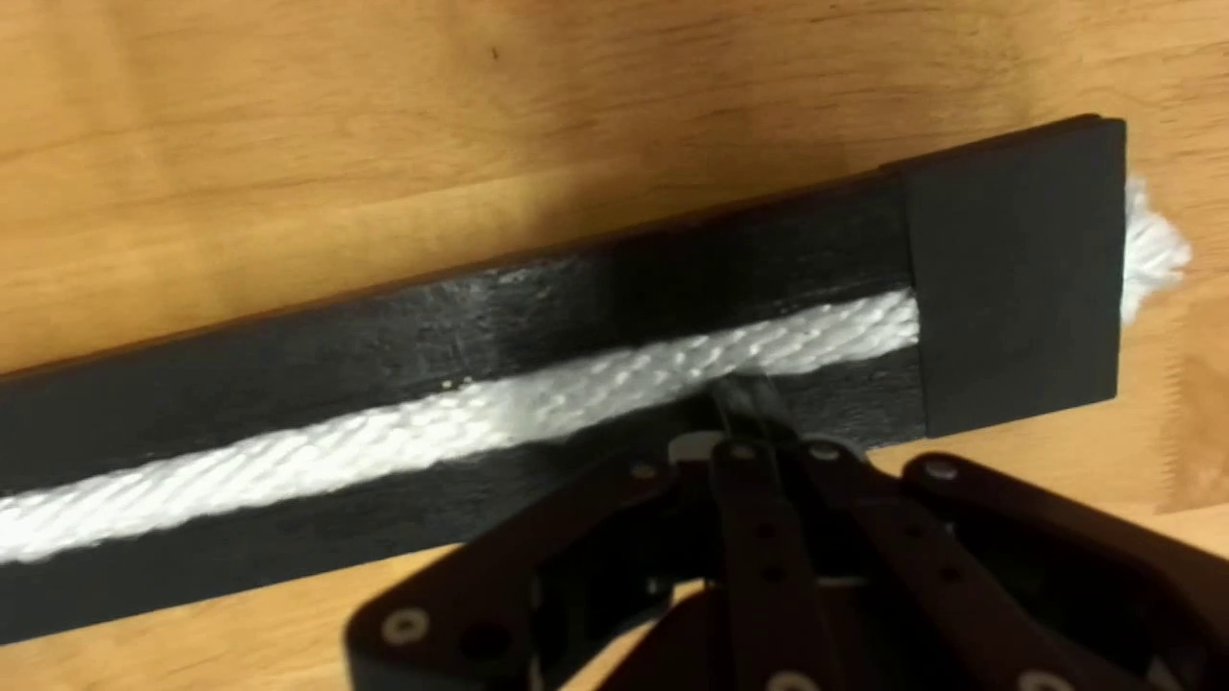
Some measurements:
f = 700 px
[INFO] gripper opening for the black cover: 5 centimetres
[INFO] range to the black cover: 17 centimetres
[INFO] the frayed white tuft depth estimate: 17 centimetres
